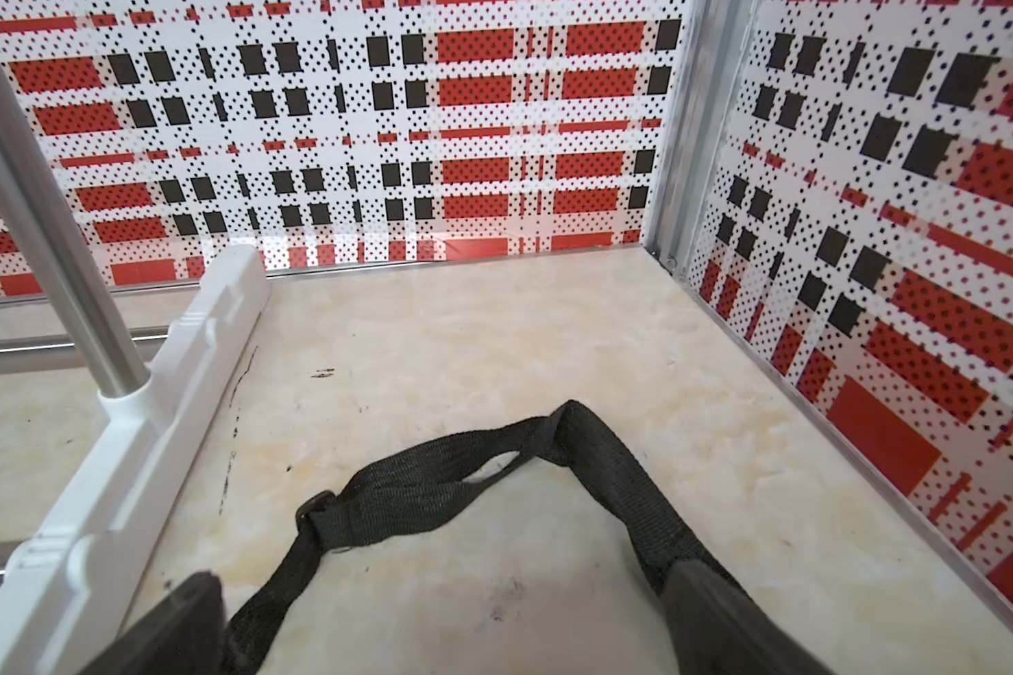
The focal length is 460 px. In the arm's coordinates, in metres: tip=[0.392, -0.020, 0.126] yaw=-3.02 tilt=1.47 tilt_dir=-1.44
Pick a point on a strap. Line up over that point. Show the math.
Strap: at (406, 495)
Going straight down, the gripper lands: below the picture
Gap right in the picture ≈ -0.023 m
Gap up in the picture ≈ 0.104 m
Picture right, in the arm's axes = (cos(yaw), sin(yaw)) = (cos(-3.02), sin(-3.02)) = (-0.993, -0.121)
Picture up, in the arm's axes = (-sin(yaw), cos(yaw)) = (0.121, -0.993)
Move = gap right × picture right + gap up × picture up = -0.023 × (-0.993, -0.121) + 0.104 × (0.121, -0.993) = (0.035, -0.100) m
Goal = tip + move = (0.392, -0.020) + (0.035, -0.100) = (0.427, -0.120) m
Length of the move = √(0.035² + (-0.100)²) = 0.106 m
Lined up before the move (within 0.02 m)? 0.106 ≥ 0.02, so no
